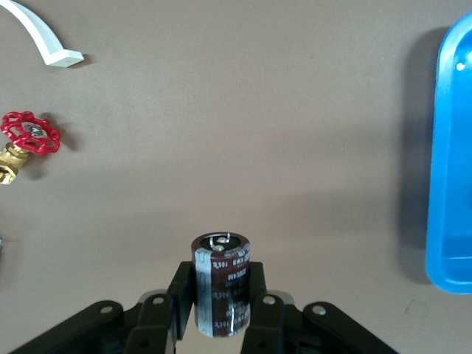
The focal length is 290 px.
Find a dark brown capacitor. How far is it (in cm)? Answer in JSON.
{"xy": [222, 295], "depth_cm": 13.8}
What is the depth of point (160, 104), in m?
0.293
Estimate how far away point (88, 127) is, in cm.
30.2
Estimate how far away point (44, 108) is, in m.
0.300
